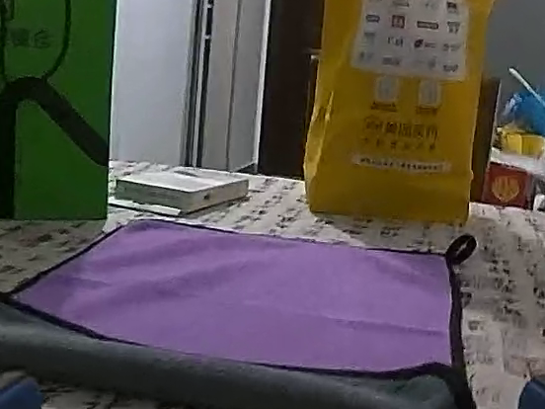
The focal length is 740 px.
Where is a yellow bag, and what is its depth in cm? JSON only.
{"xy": [409, 0], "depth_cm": 72.4}
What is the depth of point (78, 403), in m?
0.336
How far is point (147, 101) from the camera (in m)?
3.469
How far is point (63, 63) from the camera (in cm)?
64.9
